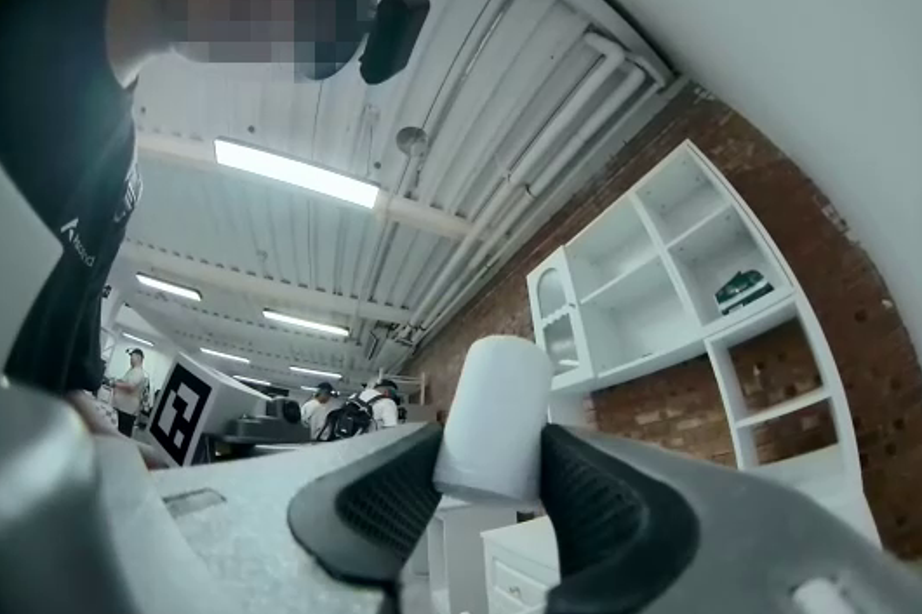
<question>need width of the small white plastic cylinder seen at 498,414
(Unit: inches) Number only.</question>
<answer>1.5</answer>
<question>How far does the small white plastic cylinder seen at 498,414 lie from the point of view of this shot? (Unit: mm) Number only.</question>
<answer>93</answer>
